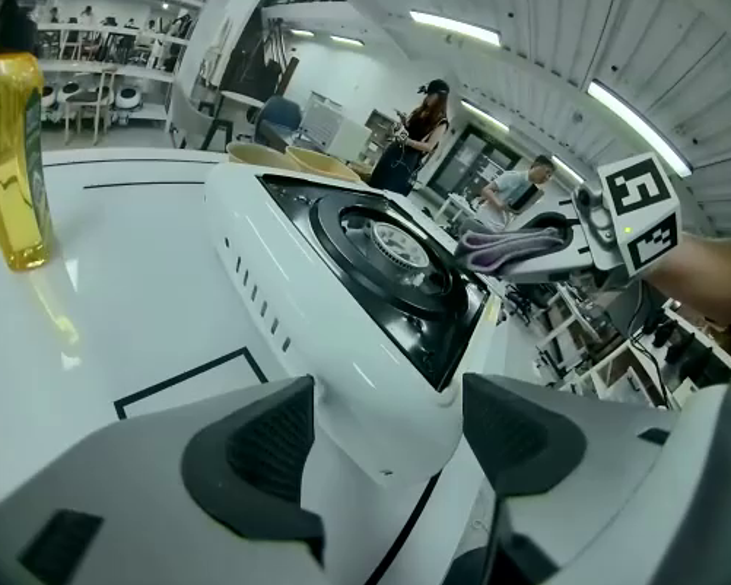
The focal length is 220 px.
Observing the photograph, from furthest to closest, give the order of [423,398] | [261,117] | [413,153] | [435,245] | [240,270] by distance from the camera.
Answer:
[413,153]
[261,117]
[435,245]
[240,270]
[423,398]

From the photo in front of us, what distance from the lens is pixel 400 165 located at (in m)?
1.846

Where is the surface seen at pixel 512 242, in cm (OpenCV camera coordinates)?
(15.1, -4.9, 19.3)

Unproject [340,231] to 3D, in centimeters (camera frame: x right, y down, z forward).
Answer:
(-1.6, -3.9, 13.9)

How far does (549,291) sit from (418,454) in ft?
15.111

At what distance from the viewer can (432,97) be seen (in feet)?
4.686

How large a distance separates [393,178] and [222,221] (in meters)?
2.129

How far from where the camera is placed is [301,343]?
107 millimetres

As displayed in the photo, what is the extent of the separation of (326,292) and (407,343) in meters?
0.051

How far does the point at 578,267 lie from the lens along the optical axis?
0.157m

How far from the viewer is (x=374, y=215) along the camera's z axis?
0.190 meters

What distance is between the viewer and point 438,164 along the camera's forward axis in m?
4.925

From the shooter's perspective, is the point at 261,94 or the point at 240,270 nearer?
the point at 240,270

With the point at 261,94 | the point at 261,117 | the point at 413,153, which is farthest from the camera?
the point at 261,94

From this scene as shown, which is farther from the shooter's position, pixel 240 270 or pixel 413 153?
pixel 413 153

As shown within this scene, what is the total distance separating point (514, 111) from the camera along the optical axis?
3119 millimetres

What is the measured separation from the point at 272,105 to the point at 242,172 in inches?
77.69

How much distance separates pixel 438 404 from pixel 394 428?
0.024 m

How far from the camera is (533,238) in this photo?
186 mm

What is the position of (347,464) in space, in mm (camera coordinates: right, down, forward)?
(-15, 128, 144)

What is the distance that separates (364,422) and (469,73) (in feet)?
17.887

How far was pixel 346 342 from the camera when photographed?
0.103m

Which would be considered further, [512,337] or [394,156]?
[512,337]
